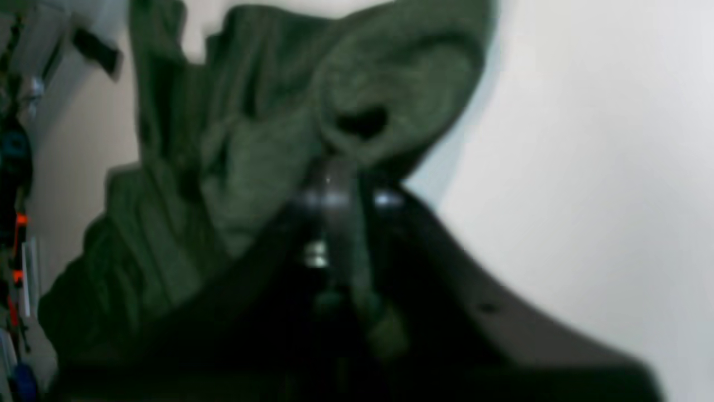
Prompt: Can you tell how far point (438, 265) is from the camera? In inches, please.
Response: approx. 2.7 in

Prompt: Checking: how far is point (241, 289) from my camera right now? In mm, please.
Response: approx. 62 mm

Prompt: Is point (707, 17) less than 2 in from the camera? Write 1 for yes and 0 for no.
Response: 0

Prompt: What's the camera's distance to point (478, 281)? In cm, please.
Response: approx. 6.4 cm

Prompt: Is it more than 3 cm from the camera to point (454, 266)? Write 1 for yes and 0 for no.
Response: 1

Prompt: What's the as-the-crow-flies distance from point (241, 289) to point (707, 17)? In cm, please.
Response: approx. 14.5 cm

